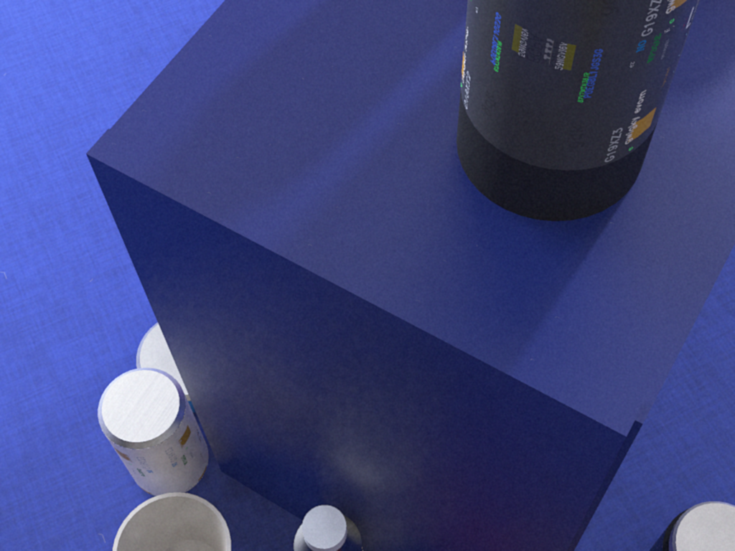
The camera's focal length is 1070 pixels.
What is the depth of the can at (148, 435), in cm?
79.3
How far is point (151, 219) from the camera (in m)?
0.526
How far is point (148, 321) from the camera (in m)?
0.972
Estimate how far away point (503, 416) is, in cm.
48.1
